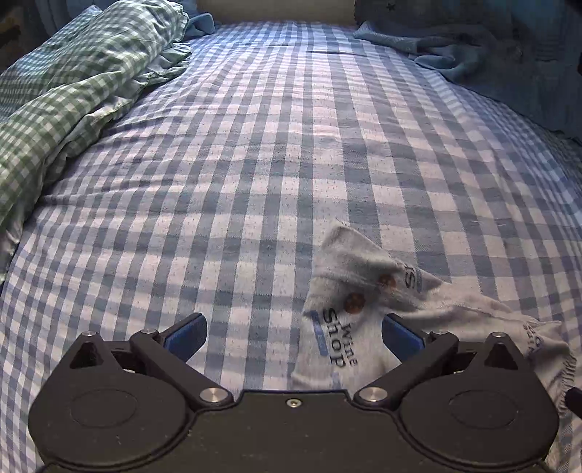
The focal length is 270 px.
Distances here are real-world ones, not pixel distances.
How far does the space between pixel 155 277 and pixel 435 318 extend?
0.747 feet

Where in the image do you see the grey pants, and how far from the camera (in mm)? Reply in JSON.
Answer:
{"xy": [349, 320], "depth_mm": 177}

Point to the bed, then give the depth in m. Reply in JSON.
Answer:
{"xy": [254, 163], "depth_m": 0.285}

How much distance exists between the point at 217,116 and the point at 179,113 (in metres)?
0.066

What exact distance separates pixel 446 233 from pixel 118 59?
0.533m

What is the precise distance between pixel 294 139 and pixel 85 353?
0.301 meters

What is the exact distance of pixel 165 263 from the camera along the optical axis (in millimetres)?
223

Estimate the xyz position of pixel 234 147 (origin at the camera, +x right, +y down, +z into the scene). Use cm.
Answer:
(-7.1, -12.3, 30.1)

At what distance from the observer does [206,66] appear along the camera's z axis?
1.465 ft

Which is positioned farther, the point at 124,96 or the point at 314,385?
the point at 124,96

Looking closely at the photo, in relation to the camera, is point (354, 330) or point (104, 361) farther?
point (354, 330)

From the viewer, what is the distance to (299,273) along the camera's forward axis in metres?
0.219

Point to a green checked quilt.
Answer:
(73, 80)

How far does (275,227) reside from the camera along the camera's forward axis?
24.2 cm

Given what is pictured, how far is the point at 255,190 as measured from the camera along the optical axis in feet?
0.870

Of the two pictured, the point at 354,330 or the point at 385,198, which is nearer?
the point at 354,330

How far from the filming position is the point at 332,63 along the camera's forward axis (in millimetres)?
457

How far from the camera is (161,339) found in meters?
0.097

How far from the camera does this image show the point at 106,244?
0.232 meters

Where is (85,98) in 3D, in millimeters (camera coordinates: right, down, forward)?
(-304, -223, 261)
